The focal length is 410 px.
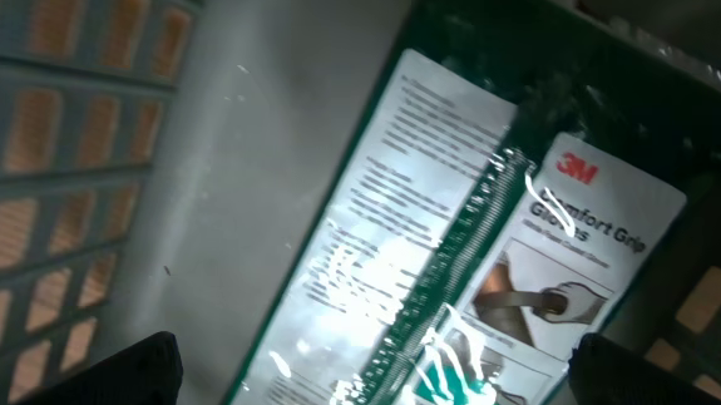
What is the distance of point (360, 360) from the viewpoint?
0.622 ft

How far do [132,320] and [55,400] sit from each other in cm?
17.0

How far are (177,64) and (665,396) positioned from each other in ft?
0.608

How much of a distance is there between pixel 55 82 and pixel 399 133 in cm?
11.5

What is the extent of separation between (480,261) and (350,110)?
8.5 centimetres

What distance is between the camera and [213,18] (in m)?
0.172

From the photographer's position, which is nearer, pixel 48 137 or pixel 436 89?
pixel 48 137

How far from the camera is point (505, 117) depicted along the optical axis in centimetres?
16.0

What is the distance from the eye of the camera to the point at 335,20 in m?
0.168

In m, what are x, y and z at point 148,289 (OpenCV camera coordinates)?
(-0.108, 0.044, 0.210)

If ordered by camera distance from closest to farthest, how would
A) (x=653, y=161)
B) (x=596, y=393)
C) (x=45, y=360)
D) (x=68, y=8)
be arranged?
(x=596, y=393) < (x=68, y=8) < (x=653, y=161) < (x=45, y=360)

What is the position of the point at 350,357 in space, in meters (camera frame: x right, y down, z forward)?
(-0.005, 0.073, 0.191)

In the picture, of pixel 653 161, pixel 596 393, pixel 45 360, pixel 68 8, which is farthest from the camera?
pixel 45 360

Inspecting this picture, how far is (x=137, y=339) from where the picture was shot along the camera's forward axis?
0.716ft

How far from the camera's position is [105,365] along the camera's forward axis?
0.244 ft

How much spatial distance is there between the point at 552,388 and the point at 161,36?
0.719 feet

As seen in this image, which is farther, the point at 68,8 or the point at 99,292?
the point at 99,292

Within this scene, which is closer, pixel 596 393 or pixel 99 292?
pixel 596 393

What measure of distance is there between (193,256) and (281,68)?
0.329 ft

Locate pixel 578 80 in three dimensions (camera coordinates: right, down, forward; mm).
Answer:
(84, -47, 154)

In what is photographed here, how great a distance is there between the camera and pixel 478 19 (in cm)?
15.7

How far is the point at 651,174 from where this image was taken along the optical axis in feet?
0.513

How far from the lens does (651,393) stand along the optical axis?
6.7cm
